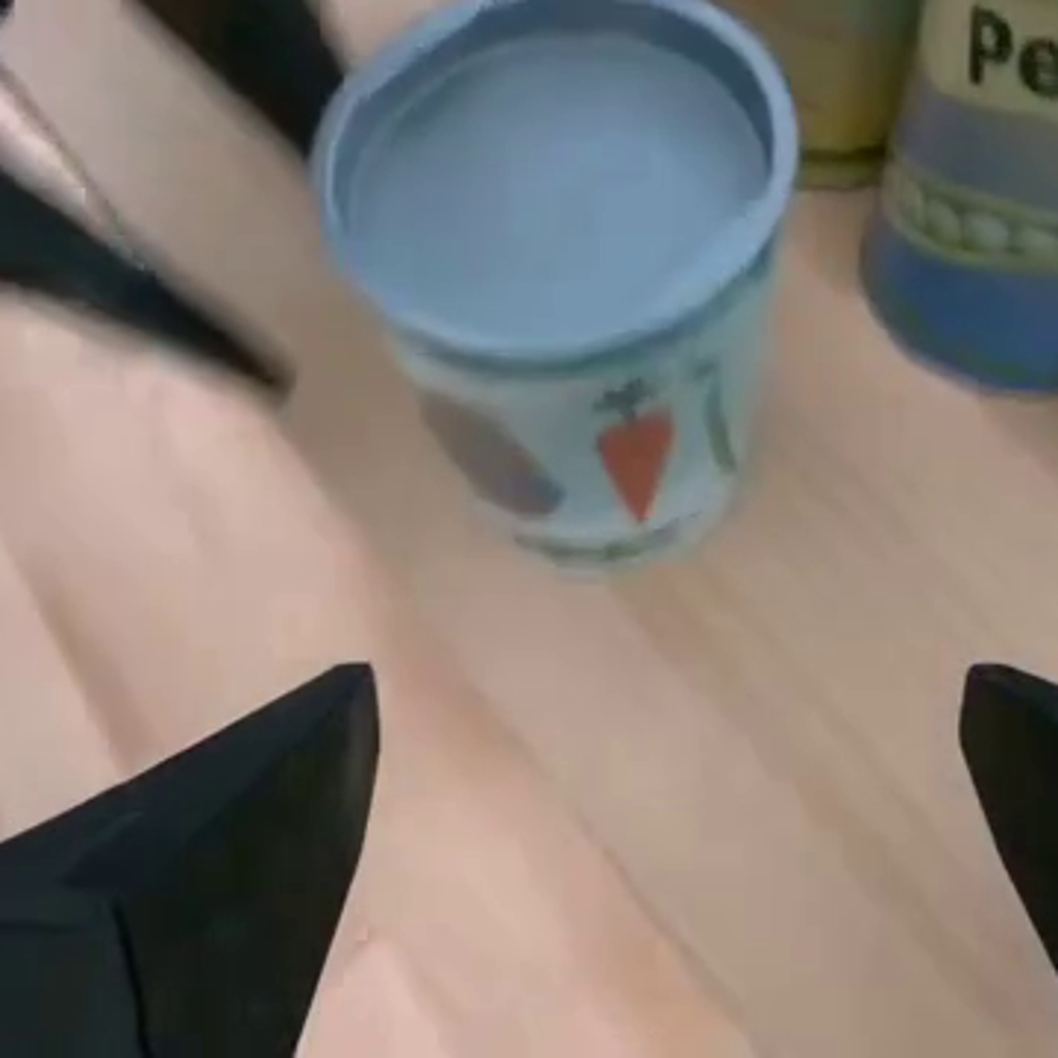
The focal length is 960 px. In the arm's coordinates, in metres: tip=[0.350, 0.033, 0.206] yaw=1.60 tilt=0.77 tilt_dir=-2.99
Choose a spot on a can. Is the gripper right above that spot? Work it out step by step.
Can: at (556, 265)
Going straight down, the gripper lands at: (700, 789)
Offset right in the picture: about -0.015 m
Offset up in the picture: about 0.058 m
Picture right, in the arm's axes = (cos(yaw), sin(yaw)) = (cos(1.60), sin(1.60)) = (-0.029, 1.000)
Picture up, in the arm's axes = (-sin(yaw), cos(yaw)) = (-1.000, -0.029)
Move = offset right * picture right + offset up * picture up = -0.015 * (-0.029, 1.000) + 0.058 * (-1.000, -0.029) = (-0.058, -0.017) m
Goal = tip + move = (0.350, 0.033) + (-0.058, -0.017) = (0.292, 0.016) m
Distance to move = sqrt((-0.058)^2 + (-0.017)^2) = 0.060 m
Lined up (within 0.02 m)? 0.060 >= 0.02, so no
